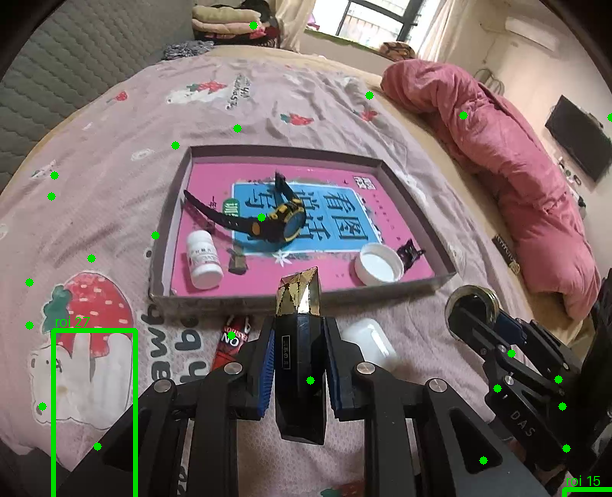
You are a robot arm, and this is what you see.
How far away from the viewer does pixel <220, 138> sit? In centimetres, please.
33.6 centimetres

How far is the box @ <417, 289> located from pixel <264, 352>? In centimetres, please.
20.1 centimetres

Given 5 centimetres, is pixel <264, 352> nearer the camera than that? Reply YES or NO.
NO

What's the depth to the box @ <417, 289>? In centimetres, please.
23.1 centimetres

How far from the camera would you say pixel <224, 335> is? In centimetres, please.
18.2 centimetres

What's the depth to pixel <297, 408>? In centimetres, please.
8.7 centimetres

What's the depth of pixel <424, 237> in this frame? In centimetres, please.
28.1 centimetres

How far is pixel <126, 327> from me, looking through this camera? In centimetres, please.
15.4 centimetres

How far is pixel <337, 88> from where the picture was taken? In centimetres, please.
61.8 centimetres

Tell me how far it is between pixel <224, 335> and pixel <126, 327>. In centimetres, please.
9.0 centimetres

